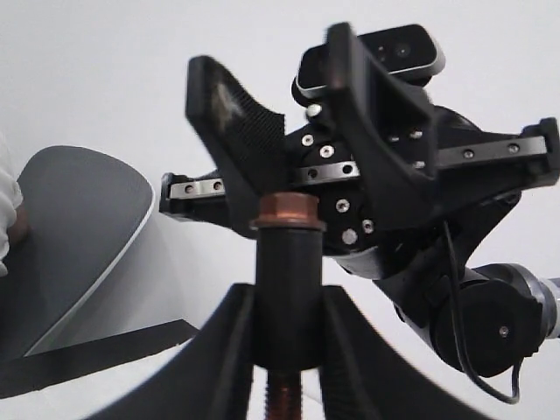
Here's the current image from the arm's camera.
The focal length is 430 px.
(1) In the actual world, the black sleeve @ (286,289) is how far from the copper bolt @ (288,211), in cm? No need to be exact.
Solution: 2 cm.
(2) Give me the depth of the copper bolt @ (288,211). I need it in cm. No need to be exact.
Solution: 11 cm.
